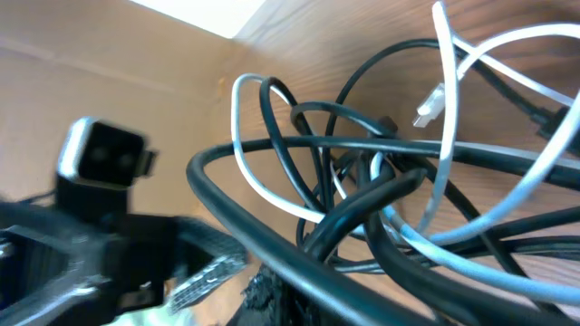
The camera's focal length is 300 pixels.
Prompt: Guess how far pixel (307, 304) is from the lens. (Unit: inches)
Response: around 2.4 inches

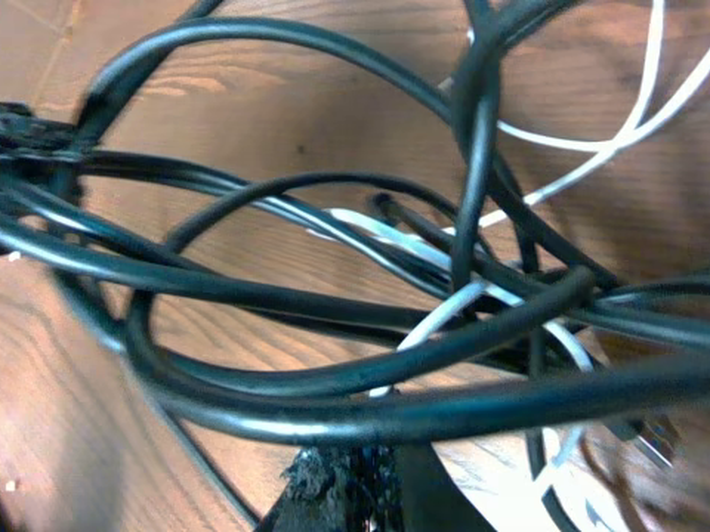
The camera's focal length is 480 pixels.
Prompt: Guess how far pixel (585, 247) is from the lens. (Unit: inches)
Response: around 6.9 inches

